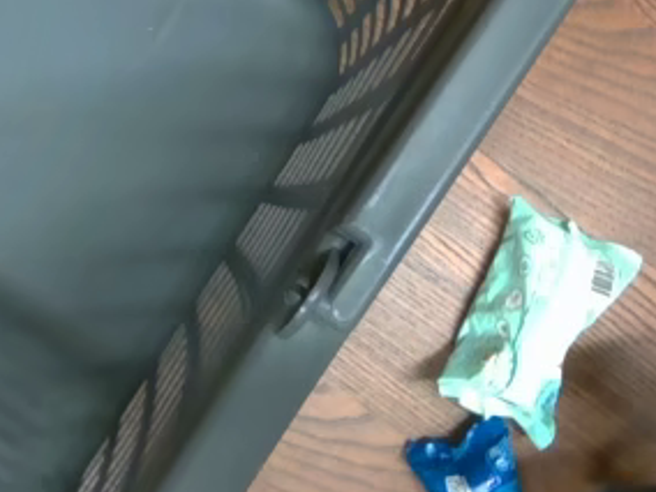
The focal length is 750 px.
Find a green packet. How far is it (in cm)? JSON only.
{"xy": [557, 276], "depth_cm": 40.3}
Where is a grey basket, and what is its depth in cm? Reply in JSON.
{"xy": [148, 33], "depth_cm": 41.7}
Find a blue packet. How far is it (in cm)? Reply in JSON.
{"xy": [472, 479], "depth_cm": 41.2}
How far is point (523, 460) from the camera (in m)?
0.436
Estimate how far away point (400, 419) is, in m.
0.437
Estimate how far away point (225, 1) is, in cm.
41.7
